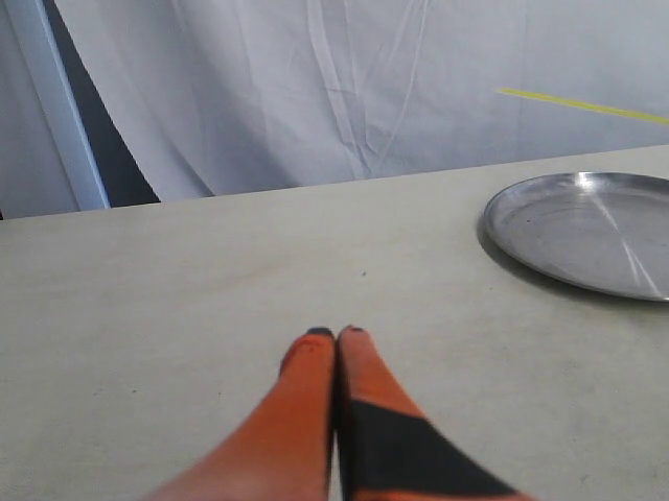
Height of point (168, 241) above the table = 0.0 cm.
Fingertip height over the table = 18.3 cm.
